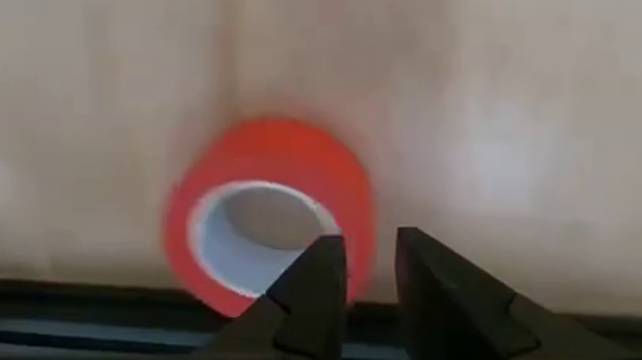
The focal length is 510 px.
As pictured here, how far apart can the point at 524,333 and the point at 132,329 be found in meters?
0.149

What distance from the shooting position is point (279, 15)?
0.138 meters

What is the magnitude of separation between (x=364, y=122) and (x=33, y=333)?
0.454ft

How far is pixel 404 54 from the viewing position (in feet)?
0.458

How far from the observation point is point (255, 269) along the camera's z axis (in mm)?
159

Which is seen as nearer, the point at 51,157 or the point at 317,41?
the point at 317,41

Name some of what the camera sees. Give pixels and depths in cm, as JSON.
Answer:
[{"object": "red tape roll", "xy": [269, 204], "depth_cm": 16.5}]

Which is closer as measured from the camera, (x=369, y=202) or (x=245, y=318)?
(x=245, y=318)

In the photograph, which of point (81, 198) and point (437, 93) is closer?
point (437, 93)

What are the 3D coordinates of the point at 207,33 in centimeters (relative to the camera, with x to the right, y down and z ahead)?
(-3.2, -4.1, 14.3)

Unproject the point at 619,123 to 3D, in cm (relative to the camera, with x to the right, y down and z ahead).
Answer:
(8.3, -1.6, 14.2)

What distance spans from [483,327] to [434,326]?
0.018m

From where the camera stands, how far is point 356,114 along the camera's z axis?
14.9 centimetres

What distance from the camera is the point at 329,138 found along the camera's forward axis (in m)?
0.150

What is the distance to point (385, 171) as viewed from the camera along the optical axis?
0.156m

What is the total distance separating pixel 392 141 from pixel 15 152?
123 millimetres

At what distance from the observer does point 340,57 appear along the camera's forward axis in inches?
5.58

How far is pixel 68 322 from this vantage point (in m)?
0.182
